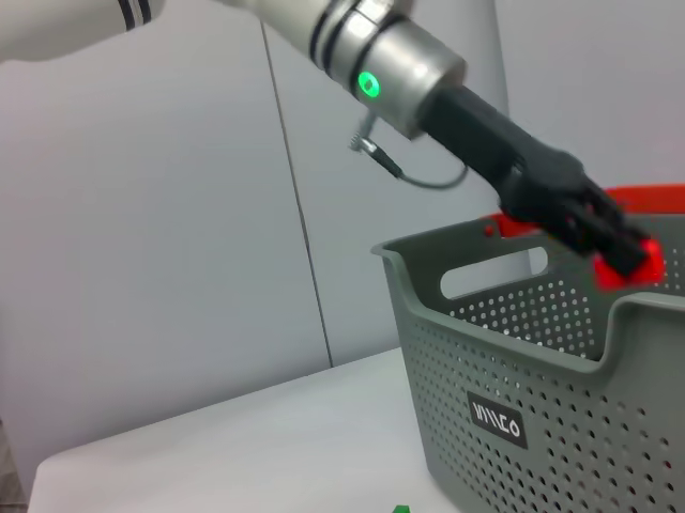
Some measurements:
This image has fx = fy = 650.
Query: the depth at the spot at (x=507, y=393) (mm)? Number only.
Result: 361
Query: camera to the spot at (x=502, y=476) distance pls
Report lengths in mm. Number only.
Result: 392
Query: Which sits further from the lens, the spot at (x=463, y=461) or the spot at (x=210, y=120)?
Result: spot at (x=210, y=120)
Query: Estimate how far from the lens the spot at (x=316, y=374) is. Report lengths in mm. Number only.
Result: 860
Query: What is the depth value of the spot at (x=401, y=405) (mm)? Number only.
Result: 703
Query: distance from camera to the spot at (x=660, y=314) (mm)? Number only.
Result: 244
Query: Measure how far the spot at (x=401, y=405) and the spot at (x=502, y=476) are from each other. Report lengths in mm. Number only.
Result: 315
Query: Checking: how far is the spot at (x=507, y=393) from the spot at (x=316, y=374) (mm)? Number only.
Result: 521
